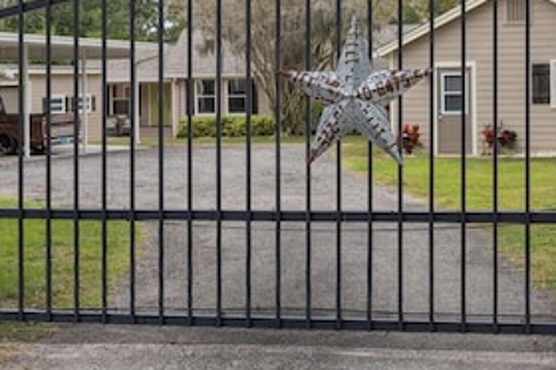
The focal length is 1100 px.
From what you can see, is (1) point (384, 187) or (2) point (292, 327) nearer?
(2) point (292, 327)

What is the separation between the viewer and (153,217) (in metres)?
5.73

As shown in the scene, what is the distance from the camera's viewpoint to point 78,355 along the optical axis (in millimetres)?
5843

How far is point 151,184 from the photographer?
16257 millimetres

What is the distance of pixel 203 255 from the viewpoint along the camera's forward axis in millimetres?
9394

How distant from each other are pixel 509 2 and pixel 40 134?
10.5m

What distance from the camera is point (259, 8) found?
27.8 m

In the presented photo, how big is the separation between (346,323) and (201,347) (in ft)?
2.62

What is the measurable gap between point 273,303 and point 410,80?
2164 mm

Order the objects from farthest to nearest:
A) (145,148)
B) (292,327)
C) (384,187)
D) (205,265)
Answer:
(145,148) > (384,187) > (205,265) > (292,327)

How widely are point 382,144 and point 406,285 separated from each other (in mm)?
2212

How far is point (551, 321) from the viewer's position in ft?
18.9

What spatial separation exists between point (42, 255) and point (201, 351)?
368 centimetres

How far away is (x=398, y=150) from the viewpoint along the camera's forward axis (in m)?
5.55

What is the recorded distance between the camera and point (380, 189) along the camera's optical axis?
14.9 m

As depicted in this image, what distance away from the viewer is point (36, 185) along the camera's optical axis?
17.0 metres

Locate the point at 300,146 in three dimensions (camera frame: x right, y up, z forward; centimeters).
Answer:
(54, 91, 2575)

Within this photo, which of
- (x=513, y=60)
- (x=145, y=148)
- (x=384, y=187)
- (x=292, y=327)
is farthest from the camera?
(x=145, y=148)

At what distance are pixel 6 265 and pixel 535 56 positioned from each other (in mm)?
14224

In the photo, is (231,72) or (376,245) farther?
(231,72)

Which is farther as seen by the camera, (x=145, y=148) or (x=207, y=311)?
(x=145, y=148)

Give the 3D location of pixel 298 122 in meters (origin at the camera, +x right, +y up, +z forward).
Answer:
(0.54, 1.59, 27.92)

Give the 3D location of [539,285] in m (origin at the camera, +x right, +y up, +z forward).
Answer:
(1.79, -0.69, 7.47)
